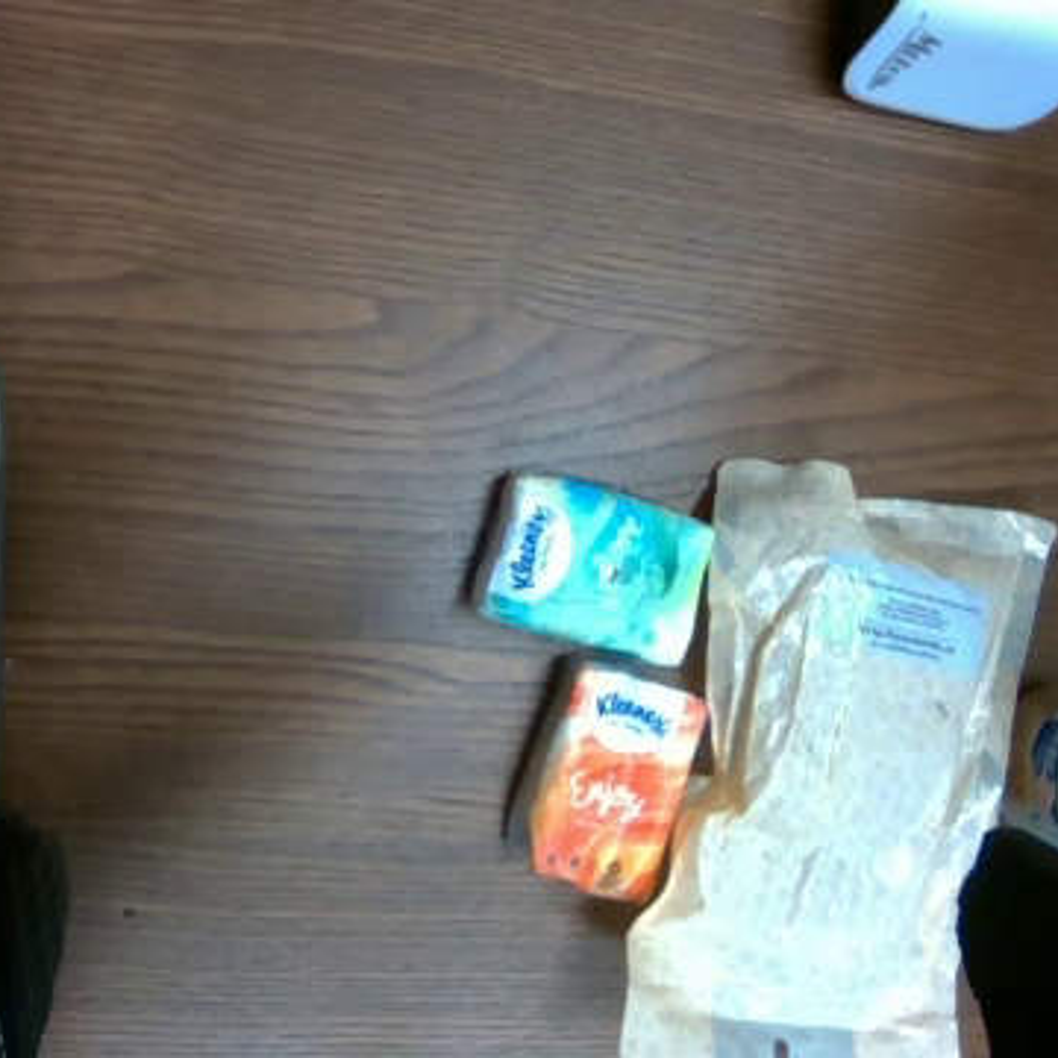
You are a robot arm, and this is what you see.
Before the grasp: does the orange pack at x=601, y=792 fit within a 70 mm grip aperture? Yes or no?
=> Yes.
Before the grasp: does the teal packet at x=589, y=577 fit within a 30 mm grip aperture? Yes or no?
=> No.
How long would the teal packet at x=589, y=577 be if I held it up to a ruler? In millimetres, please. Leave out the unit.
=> 74
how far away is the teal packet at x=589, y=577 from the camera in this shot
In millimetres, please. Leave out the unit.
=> 327
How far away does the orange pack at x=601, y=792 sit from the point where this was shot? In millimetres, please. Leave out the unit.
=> 331
